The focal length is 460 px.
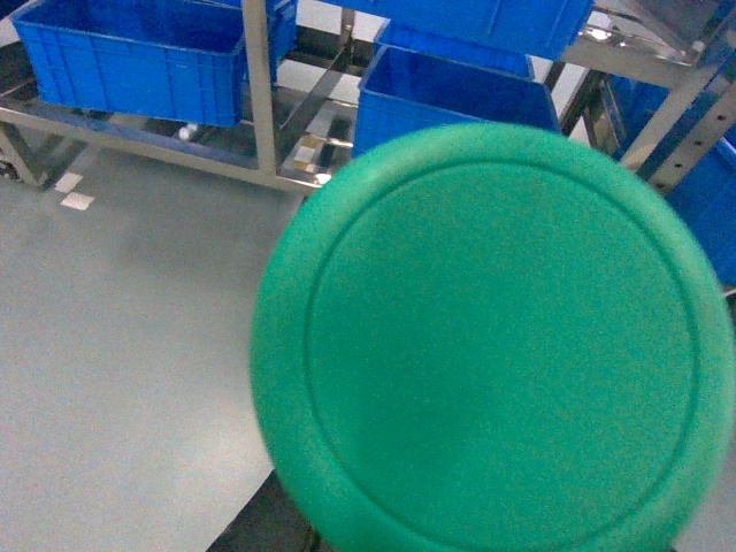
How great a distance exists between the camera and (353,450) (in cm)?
7.3

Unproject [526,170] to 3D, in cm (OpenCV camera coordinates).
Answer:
(2.3, -1.8, 7.2)

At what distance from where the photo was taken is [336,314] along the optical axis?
0.240 feet

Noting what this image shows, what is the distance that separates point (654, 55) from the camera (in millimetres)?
658

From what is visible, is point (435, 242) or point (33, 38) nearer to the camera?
point (435, 242)

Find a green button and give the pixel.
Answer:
(488, 345)

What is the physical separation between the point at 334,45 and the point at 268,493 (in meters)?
1.615

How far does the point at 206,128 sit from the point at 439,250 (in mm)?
1179

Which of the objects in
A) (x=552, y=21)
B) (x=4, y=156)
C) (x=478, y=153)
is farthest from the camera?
(x=4, y=156)

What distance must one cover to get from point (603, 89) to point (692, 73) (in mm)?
866

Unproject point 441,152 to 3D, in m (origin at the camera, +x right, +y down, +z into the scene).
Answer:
(0.010, -0.021, 0.073)

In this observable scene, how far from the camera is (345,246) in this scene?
0.239ft

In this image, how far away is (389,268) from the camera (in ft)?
0.241

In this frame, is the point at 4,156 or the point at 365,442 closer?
the point at 365,442

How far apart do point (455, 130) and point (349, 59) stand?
1571 mm

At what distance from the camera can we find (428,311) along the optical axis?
0.074 metres

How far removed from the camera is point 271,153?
938 mm

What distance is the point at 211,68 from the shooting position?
0.965 meters
